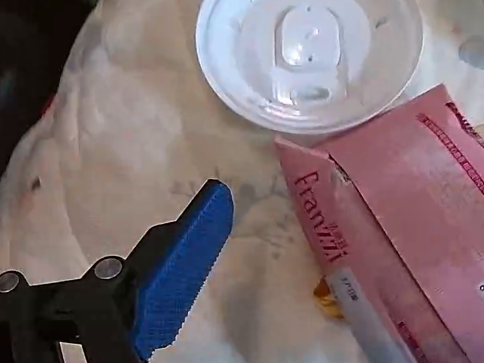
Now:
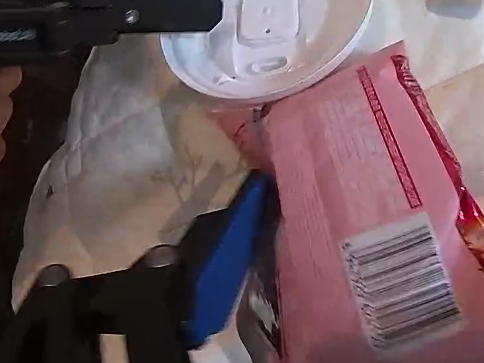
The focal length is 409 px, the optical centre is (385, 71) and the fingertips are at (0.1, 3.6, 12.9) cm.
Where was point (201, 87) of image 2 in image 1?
[236, 107]
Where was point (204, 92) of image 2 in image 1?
[239, 112]
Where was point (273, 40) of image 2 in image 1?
[314, 67]
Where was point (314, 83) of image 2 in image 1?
[367, 121]
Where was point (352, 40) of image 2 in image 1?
[406, 84]
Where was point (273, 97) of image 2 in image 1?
[324, 130]
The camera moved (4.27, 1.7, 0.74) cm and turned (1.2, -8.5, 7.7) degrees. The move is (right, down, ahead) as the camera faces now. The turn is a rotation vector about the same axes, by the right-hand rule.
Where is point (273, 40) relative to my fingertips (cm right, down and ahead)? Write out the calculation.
In image 1: (314, 67)
Lens distortion: small
Without the rotation = (314, 67) rotated by (-1.2, 8.5, -7.7) degrees = (376, 81)
Shift in x = 376 - 273 = 103 px
Pixels from centre = 376 - 385 = -9 px
Depth = (focal length · move right - pixels from centre · move ahead) / shift = (409 · 4.27 - (-9) · 0.74) / 103 = (1746.43 - (-6.66)) / 103 = 1753.09 / 103 = 17.0 cm
Right of the camera ≈ -4.9 cm
Down from the camera ≈ -1.4 cm
From the fingertips = (right, down, depth) - fingertips = (-4.9, -1.4, 17.0) - (0.1, 3.6, 12.9) = (-5.0, -5.0, 4.1) cm
Would the fingertips close on that exact spot? no
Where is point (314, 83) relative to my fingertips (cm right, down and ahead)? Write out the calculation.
In image 1: (367, 121)
Lens distortion: small
Without the rotation = (367, 121) rotated by (-1.2, 8.5, -7.7) degrees = (435, 128)
Shift in x = 435 - 314 = 121 px
Pixels from centre = 435 - 385 = 50 px
Depth = (focal length · move right - pixels from centre · move ahead) / shift = (409 · 4.27 - 50 · 0.74) / 121 = (1746.43 - 37) / 121 = 1709.43 / 121 = 14.1 cm
Right of the camera = (x - centre x) · depth / focal length = (314 - 385) · 14.1 / 409 = -2.4 cm
Down from the camera = (y - centre y) · depth / focal length = (83 - 71) · 14.1 / 409 = 0.4 cm
From the fingertips = (right, down, depth) - fingertips = (-2.4, 0.4, 14.1) - (0.1, 3.6, 12.9) = (-2.5, -3.2, 1.2) cm
Would the fingertips close on that exact spot? no
